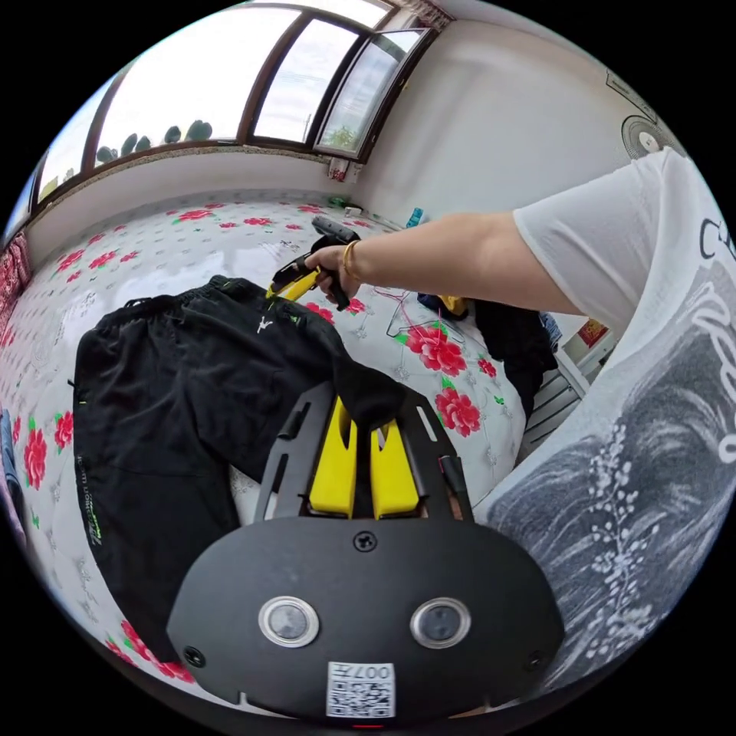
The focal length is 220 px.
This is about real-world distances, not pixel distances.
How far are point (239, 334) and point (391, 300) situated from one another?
460 millimetres

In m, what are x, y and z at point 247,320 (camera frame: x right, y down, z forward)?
(-0.255, -0.112, 0.397)

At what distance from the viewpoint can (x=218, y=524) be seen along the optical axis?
0.176m

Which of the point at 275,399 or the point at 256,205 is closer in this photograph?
the point at 275,399

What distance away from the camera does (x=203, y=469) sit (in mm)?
200

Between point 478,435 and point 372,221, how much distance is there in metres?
1.584

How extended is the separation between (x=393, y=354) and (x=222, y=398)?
358 mm

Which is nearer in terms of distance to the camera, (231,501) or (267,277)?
(231,501)

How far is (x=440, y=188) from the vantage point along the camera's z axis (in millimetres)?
1061

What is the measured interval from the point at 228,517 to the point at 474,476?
15.86 inches

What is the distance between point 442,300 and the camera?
650 millimetres

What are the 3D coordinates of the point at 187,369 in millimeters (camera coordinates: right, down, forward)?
(-297, -8, 275)

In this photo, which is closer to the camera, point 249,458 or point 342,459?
point 342,459

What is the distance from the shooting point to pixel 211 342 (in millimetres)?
330

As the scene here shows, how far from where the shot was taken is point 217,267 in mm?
479

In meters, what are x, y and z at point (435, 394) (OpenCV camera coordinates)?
(0.141, 0.044, 0.459)

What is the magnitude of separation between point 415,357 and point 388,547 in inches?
19.20

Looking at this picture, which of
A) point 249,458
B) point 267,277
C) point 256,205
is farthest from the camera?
point 256,205

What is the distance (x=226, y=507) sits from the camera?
19.0cm

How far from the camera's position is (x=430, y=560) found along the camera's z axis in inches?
1.60

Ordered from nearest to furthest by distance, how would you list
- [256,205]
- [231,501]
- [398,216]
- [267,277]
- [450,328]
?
[231,501]
[267,277]
[450,328]
[256,205]
[398,216]

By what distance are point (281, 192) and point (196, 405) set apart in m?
1.669

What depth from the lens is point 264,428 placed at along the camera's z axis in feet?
0.925
